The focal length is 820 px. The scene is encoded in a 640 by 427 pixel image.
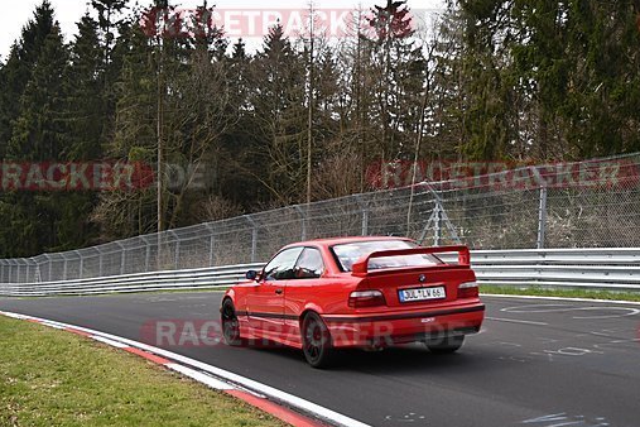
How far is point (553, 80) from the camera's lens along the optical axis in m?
21.7

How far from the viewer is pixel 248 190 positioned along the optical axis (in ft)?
165

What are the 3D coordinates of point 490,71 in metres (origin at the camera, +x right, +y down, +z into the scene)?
(5.07, -4.23, 24.48)

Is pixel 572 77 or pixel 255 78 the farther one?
pixel 255 78

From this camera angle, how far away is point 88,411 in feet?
22.2

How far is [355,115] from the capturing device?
41.3m

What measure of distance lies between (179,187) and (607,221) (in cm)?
3459

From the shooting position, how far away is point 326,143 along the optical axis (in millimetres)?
41459

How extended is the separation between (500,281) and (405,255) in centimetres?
950

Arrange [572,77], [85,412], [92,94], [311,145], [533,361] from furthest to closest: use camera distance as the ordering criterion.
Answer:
[92,94], [311,145], [572,77], [533,361], [85,412]

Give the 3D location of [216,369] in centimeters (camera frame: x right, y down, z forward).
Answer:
(-114, 172, 902)

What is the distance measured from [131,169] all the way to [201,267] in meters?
18.5

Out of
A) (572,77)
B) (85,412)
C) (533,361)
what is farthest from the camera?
(572,77)

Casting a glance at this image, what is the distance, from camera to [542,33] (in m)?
22.1

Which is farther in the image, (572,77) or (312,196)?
(312,196)

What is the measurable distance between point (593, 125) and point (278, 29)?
40916 mm

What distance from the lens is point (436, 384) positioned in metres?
7.55

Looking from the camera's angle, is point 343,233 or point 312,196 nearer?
point 343,233

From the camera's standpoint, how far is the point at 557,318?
11502mm

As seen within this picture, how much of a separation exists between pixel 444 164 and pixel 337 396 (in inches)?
1113

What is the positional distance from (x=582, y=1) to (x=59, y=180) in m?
48.9

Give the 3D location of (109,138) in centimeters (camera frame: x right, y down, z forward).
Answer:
(-1520, -542, 5867)

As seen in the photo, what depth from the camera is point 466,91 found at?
29.6 metres
